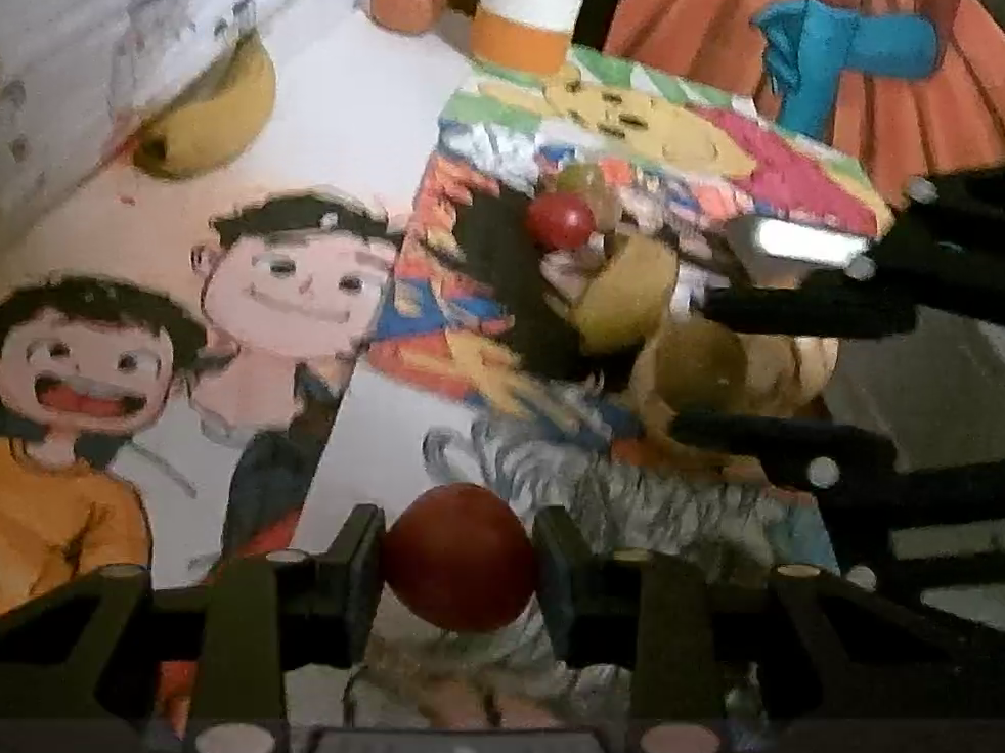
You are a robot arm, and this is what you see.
### how far the banana @ (220, 118) from the red round fruit @ (459, 557)
Roughly is fine.
It comes to 10in.

### Quick check: the red round fruit @ (459, 557) wider than 0.8in? Answer yes or no.
Yes.

